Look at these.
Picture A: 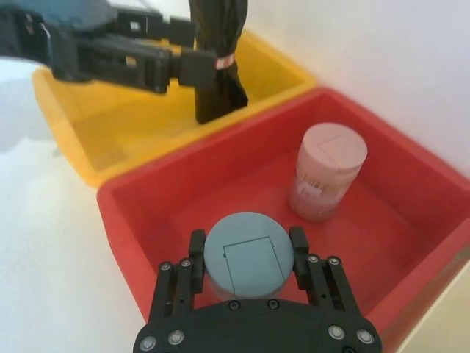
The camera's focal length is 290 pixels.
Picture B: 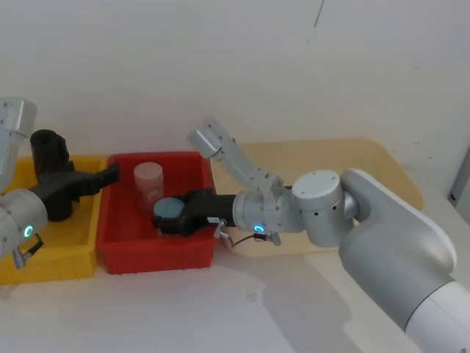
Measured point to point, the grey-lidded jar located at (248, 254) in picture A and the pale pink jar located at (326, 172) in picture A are 9.2 cm apart.
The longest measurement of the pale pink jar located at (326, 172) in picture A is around 8.8 cm.
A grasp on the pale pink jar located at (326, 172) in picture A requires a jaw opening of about 4.6 cm.
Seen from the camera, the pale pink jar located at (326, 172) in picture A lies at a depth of 21.4 cm.
